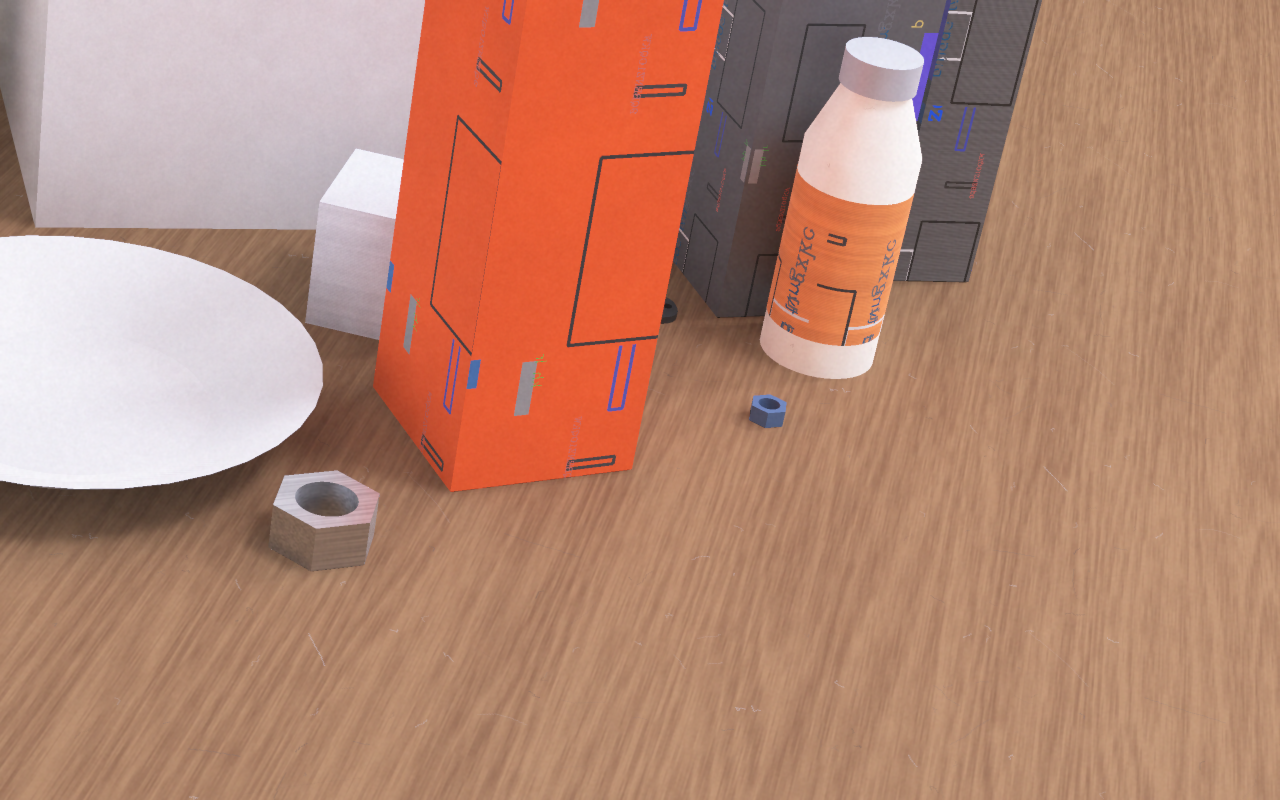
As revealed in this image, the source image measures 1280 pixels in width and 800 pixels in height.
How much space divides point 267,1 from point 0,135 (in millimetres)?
155

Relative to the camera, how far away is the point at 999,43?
1051 mm

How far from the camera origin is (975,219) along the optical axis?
1093 mm

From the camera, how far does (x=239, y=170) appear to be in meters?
1.026

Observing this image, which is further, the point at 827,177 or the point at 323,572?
the point at 827,177

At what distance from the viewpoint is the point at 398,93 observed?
103.0 centimetres

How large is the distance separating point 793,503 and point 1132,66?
1.755ft

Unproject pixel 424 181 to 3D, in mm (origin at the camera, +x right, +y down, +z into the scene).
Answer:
(-74, -75, 888)

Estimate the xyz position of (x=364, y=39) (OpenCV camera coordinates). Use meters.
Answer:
(-0.108, -0.141, 1.013)

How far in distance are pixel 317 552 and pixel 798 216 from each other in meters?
0.256

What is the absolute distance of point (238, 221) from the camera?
1.038 meters

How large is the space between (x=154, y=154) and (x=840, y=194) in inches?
10.58

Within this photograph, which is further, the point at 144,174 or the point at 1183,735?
the point at 144,174

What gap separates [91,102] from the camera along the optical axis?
39.04 inches

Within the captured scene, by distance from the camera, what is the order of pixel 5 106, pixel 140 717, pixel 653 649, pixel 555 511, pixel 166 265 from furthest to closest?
pixel 5 106
pixel 166 265
pixel 555 511
pixel 653 649
pixel 140 717

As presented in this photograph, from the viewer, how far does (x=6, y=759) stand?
0.735 metres

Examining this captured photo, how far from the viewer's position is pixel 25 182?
1.038 m
